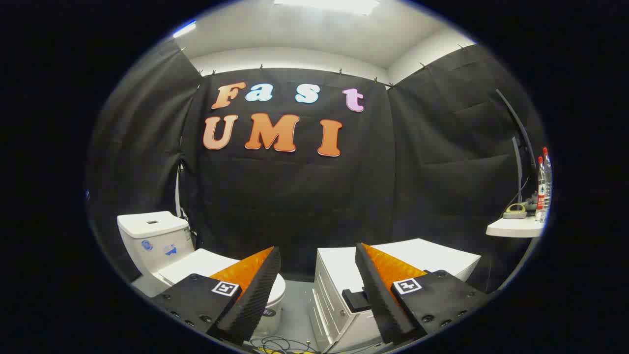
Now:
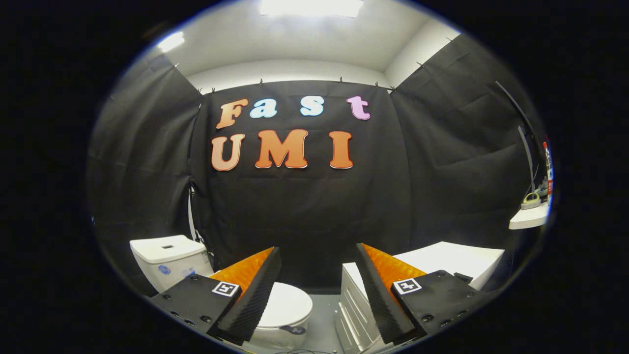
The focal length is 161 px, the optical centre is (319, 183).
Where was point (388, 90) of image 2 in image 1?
[386, 86]
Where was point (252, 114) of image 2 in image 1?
[248, 97]
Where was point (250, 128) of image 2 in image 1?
[244, 110]
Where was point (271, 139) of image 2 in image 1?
[263, 122]
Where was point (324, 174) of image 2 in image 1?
[311, 159]
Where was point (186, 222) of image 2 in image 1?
[172, 199]
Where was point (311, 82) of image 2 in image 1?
[310, 71]
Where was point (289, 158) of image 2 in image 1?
[278, 141]
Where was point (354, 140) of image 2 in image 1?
[344, 130]
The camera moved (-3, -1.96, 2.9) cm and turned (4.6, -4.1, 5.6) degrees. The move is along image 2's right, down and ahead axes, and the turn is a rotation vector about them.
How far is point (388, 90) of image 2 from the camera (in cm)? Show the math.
Match in image 1: (386, 86)
Lens distortion: too large to triangulate
Depth ≈ 132.5 cm
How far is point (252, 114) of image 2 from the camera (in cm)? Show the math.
Match in image 1: (248, 97)
Lens distortion: too large to triangulate
Depth ≈ 119.1 cm
